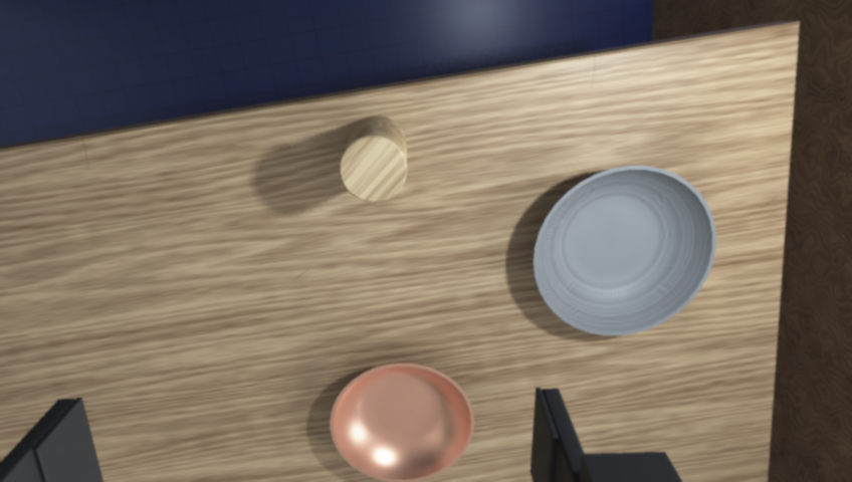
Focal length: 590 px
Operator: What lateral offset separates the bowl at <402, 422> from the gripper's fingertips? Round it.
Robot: 1 cm right.
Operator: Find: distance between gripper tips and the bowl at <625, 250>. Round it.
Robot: 42 cm.
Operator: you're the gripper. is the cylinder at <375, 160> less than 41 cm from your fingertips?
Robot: Yep.
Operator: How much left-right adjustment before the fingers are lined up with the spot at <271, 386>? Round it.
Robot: 11 cm left.
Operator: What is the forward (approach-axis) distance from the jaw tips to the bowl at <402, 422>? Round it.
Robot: 35 cm.
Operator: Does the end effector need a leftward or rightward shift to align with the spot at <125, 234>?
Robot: Left.
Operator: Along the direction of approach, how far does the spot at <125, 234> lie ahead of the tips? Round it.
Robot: 35 cm.
